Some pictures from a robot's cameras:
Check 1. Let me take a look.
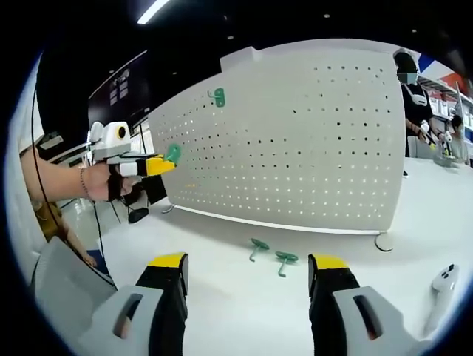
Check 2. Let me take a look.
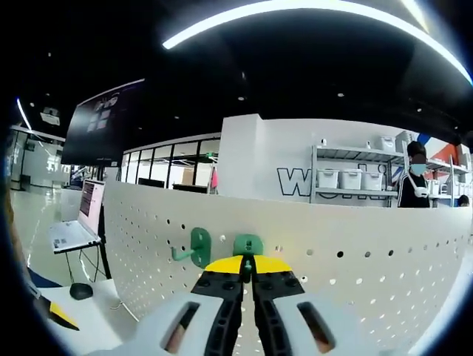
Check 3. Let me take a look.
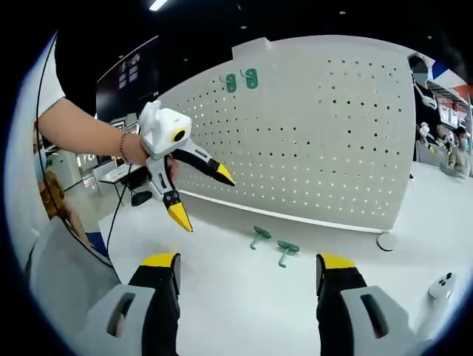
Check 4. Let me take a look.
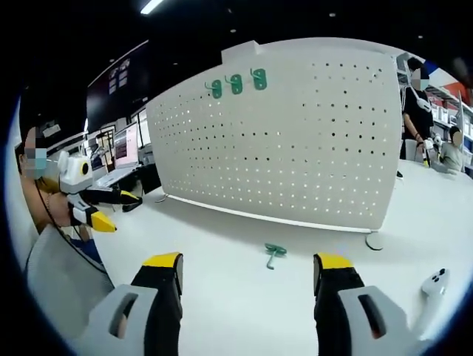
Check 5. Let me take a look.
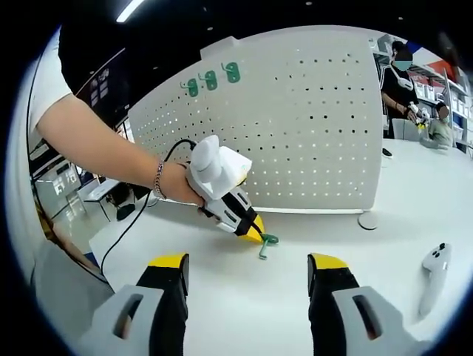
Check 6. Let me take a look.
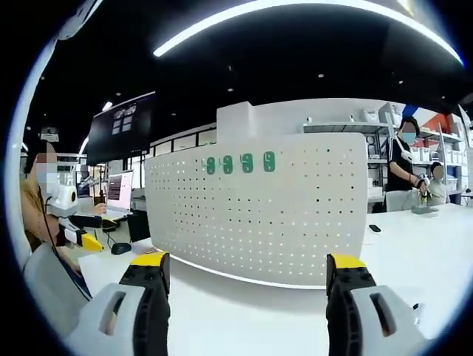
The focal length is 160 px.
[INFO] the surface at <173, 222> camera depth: 18.5 inches
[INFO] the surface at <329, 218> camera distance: 11.5 inches
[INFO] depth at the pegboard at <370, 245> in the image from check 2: 3.5 inches
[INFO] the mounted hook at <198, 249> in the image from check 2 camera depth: 5.7 inches
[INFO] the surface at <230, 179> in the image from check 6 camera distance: 14.9 inches
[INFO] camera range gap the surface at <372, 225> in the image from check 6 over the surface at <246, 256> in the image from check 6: 10.5 inches
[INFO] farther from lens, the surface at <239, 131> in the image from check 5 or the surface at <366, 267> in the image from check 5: the surface at <239, 131> in the image from check 5
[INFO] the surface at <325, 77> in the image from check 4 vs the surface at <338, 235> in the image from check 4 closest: the surface at <325, 77> in the image from check 4
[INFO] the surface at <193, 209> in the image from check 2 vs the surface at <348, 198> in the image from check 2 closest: the surface at <193, 209> in the image from check 2
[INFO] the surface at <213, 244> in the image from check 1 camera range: 13.5 inches
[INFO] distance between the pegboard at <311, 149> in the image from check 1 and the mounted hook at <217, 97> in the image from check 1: 9.0 inches
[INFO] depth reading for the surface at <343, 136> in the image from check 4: 9.0 inches
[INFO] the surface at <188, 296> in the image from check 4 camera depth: 7.6 inches
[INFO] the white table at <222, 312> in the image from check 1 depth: 7.0 inches
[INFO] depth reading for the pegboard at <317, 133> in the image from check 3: 9.9 inches
